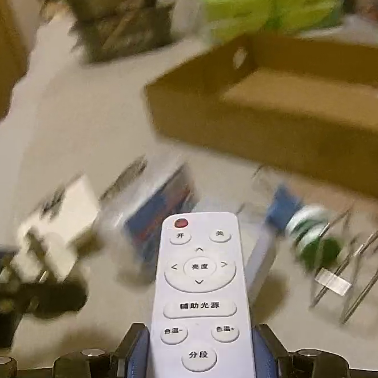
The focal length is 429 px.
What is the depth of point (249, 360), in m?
0.12
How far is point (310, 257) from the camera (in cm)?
29.1
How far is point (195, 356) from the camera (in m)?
0.12
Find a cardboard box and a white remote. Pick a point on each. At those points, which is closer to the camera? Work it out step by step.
Cardboard box: pixel (321, 127), depth ≈ 32.8 cm
White remote: pixel (201, 322), depth ≈ 12.6 cm
Comparison: 12.6 < 32.8
Closer to the camera: white remote
